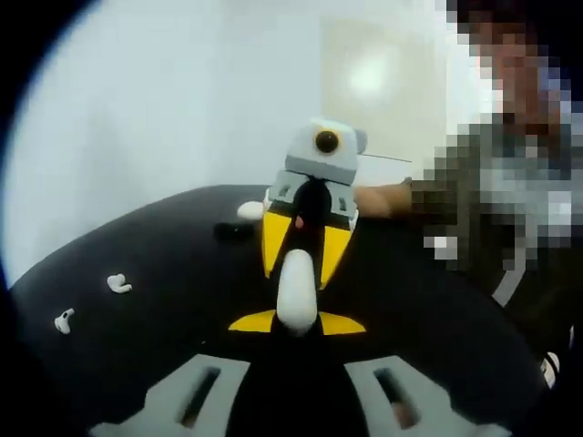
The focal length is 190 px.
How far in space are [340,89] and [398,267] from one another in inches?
28.63

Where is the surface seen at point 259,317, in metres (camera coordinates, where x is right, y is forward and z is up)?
(-0.021, 0.094, -0.050)

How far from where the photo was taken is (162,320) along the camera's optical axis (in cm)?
10.1

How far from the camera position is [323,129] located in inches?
6.68

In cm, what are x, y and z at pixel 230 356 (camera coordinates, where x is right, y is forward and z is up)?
(-2.7, 6.0, -5.3)

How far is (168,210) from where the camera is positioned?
1.267ft

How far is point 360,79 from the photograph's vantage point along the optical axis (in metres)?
0.585

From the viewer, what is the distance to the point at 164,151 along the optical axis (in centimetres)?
49.8

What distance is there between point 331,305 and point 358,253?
3.93 inches

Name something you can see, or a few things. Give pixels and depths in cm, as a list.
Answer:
- white charging case (296, 289): 10.2 cm
- black table (164, 264): 17.4 cm

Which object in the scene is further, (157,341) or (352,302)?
(352,302)

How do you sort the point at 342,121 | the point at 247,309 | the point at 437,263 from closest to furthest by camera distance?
the point at 247,309
the point at 437,263
the point at 342,121

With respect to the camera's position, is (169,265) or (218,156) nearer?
(169,265)

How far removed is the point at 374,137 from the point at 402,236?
1.853 ft

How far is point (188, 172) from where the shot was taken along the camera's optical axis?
64.8cm

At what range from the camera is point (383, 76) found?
0.559m

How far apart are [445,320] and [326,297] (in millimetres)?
104

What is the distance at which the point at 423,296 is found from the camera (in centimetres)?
13.6
